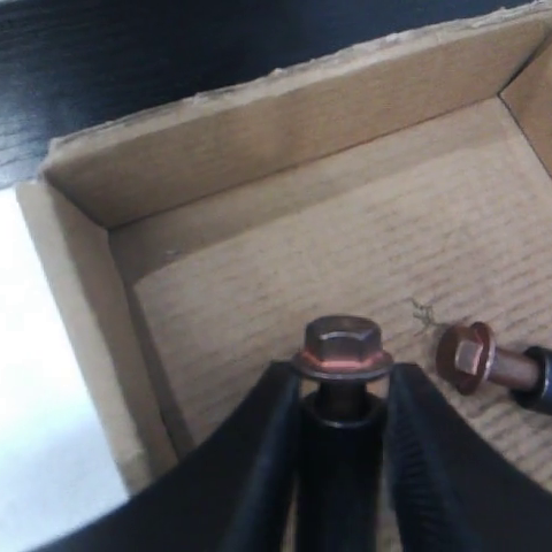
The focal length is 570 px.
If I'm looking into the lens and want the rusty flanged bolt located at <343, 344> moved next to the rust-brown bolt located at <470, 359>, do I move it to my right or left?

left

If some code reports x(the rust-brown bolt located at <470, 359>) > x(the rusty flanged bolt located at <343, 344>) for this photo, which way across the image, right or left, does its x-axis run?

right

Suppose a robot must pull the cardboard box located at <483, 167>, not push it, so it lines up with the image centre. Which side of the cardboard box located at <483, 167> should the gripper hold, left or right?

left

